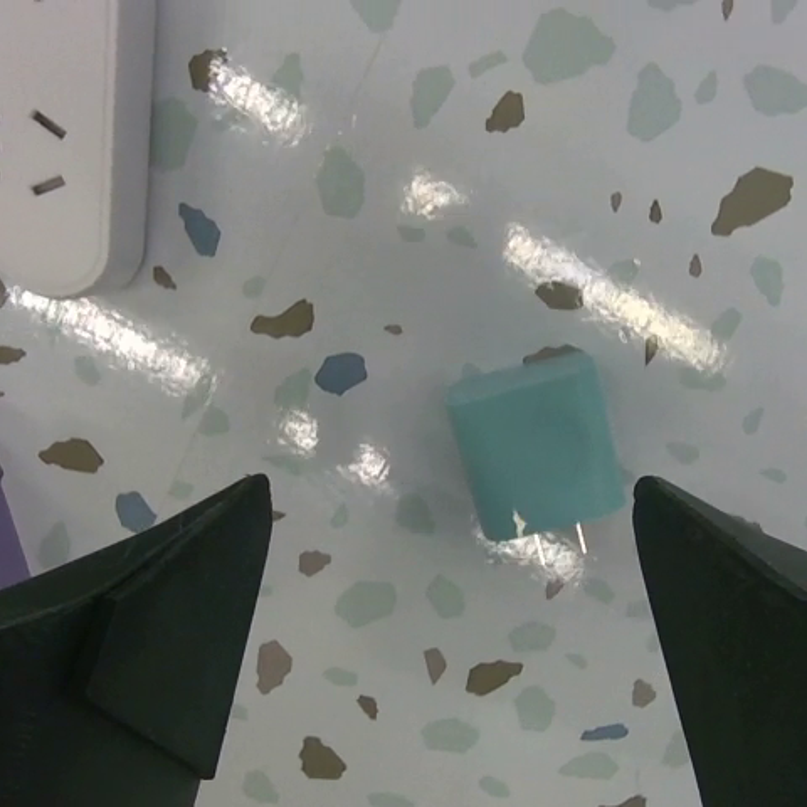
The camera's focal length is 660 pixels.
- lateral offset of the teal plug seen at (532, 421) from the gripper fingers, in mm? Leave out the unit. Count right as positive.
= +21
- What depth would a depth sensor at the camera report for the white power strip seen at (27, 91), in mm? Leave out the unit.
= 149
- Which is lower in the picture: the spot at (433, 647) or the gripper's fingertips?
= the spot at (433, 647)
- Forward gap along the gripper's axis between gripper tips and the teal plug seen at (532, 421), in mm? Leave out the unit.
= 28
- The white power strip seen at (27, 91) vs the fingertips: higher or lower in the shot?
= higher
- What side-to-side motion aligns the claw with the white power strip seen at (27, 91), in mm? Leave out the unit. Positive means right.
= -97
